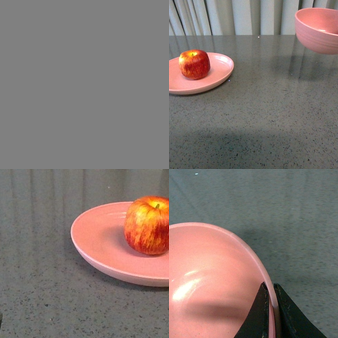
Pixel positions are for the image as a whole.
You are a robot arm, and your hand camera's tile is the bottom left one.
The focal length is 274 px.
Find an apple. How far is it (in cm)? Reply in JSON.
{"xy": [153, 224], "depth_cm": 30.2}
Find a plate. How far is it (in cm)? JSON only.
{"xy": [103, 245], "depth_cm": 35.3}
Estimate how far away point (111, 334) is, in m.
0.233
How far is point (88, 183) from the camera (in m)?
0.601
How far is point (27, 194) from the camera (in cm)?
54.2
